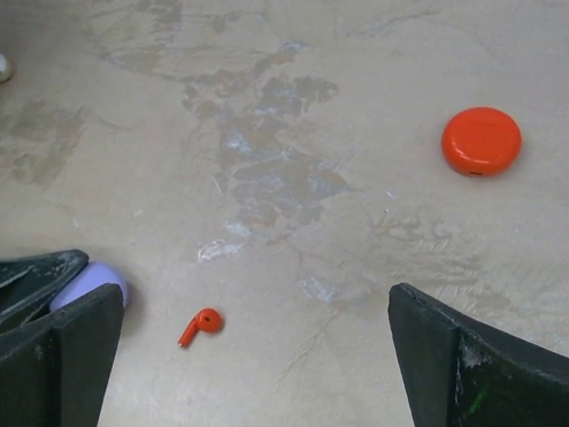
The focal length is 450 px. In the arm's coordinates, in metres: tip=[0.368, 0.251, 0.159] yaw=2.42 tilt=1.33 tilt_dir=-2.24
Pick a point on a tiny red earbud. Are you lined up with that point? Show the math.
Tiny red earbud: pixel (200, 323)
Going straight down, the gripper lands at: (303, 368)
Gap right in the image ~ -0.063 m
Gap up in the image ~ 0.028 m
Image right, in the arm's axes = (cos(yaw), sin(yaw)) = (cos(2.42), sin(2.42)) = (-0.751, 0.661)
Image up, in the arm's axes = (-sin(yaw), cos(yaw)) = (-0.661, -0.751)
Move = gap right * image right + gap up * image up = -0.063 * (-0.751, 0.661) + 0.028 * (-0.661, -0.751) = (0.029, -0.063) m
Target = tip + move = (0.368, 0.251) + (0.029, -0.063) = (0.397, 0.188) m
Distance to move = sqrt(0.029**2 + (-0.063)**2) = 0.069 m
Lined up (within 0.02 m)? 0.069 >= 0.02, so no
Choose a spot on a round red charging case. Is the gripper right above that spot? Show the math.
Round red charging case: pixel (479, 140)
Going straight down, the gripper lands at: (303, 368)
Gap right in the image ~ 0.124 m
Gap up in the image ~ 0.137 m
Image right, in the arm's axes = (cos(yaw), sin(yaw)) = (cos(2.42), sin(2.42)) = (-0.751, 0.661)
Image up, in the arm's axes = (-sin(yaw), cos(yaw)) = (-0.661, -0.751)
Move = gap right * image right + gap up * image up = 0.124 * (-0.751, 0.661) + 0.137 * (-0.661, -0.751) = (-0.184, -0.021) m
Target = tip + move = (0.368, 0.251) + (-0.184, -0.021) = (0.184, 0.230) m
Distance to move = sqrt((-0.184)**2 + (-0.021)**2) = 0.185 m
Lined up (within 0.02 m)? 0.185 >= 0.02, so no
